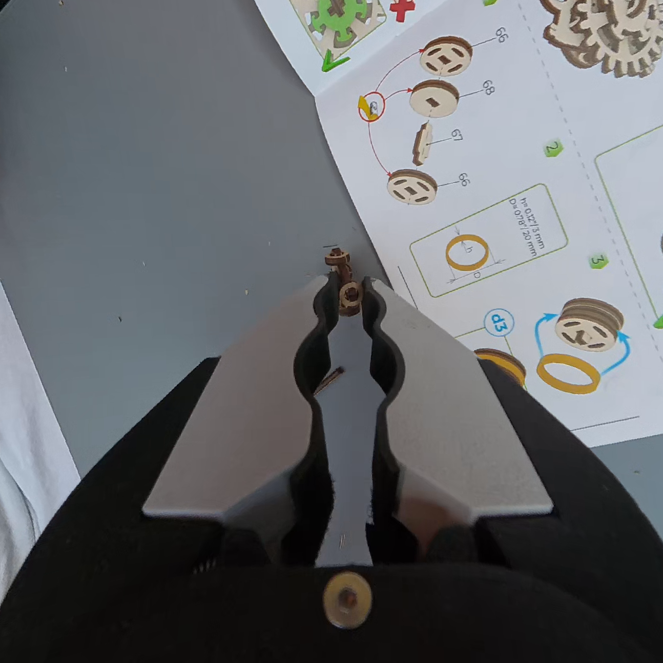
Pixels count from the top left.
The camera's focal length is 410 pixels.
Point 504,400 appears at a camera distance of eighty-two millimetres.
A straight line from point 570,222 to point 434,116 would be fifty-six millimetres long.
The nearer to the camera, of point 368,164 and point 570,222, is point 570,222.
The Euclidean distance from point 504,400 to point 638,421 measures eighty millimetres.
